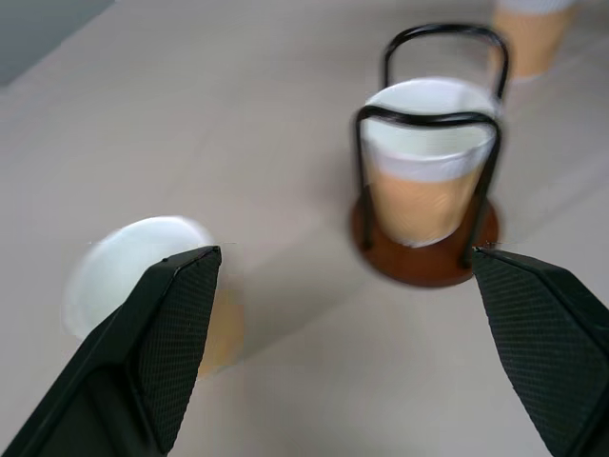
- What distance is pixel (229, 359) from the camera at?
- approximately 244 mm
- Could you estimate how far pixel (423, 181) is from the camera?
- approximately 198 mm
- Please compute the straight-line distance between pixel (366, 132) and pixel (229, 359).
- approximately 166 mm
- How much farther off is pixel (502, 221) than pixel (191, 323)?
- approximately 186 mm
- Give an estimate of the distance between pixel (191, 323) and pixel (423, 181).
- approximately 153 mm
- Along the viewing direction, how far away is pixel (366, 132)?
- approximately 212 mm
